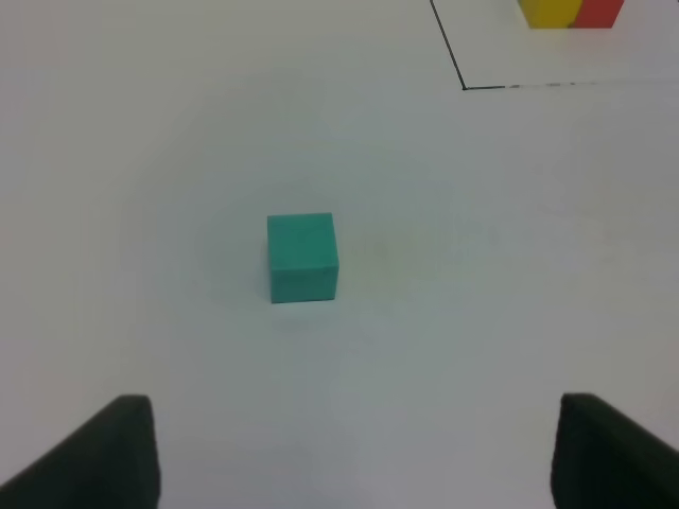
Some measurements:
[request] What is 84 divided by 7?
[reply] It is 12.
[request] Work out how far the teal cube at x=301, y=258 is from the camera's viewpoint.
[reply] About 0.365 metres from the camera.
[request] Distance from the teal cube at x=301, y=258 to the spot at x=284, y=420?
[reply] 0.089 metres
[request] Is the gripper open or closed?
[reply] It is open.
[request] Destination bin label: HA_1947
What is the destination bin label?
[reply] The destination bin label is HA_1947.
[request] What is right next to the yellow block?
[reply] A red block is right next to the yellow block.
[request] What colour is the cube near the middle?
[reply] The cube near the middle is teal.
